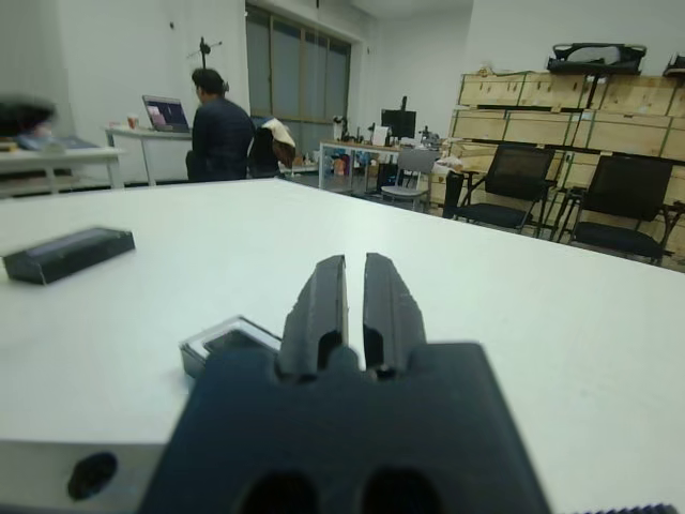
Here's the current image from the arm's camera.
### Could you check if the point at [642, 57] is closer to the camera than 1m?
No

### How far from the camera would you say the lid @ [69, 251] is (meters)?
Approximately 0.33m

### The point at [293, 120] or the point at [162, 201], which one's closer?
The point at [162, 201]

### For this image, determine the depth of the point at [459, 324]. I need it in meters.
Approximately 0.32m

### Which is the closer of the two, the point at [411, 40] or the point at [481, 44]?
The point at [481, 44]

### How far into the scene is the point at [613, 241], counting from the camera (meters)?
Approximately 1.85m

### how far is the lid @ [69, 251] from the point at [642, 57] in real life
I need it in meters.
Approximately 3.51m

